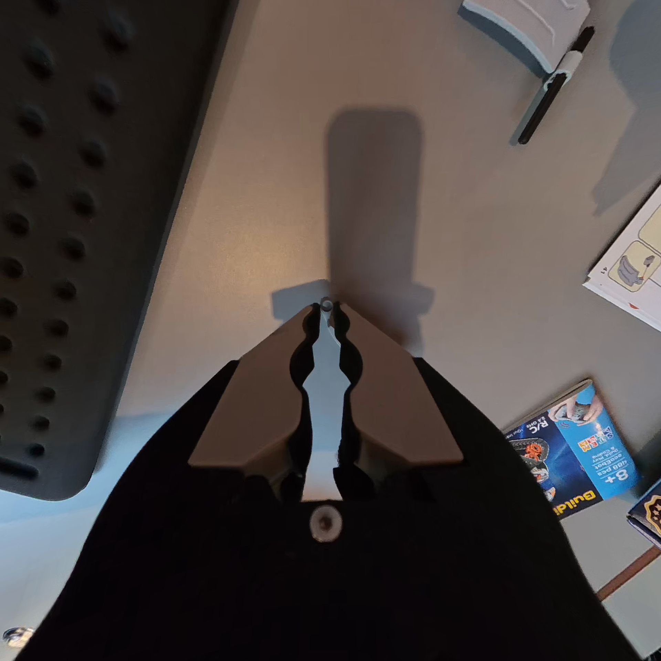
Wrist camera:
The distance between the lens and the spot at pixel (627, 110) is 14.4 centimetres.
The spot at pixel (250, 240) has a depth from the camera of 15.4 centimetres.
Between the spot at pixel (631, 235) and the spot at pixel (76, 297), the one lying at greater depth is the spot at pixel (631, 235).
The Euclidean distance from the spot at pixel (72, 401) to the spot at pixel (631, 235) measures 34.0 centimetres.
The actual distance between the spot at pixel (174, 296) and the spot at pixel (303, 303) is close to 7.5 centimetres.
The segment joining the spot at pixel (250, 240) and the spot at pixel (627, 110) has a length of 20.9 centimetres.
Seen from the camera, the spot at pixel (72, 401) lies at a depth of 15.8 centimetres.
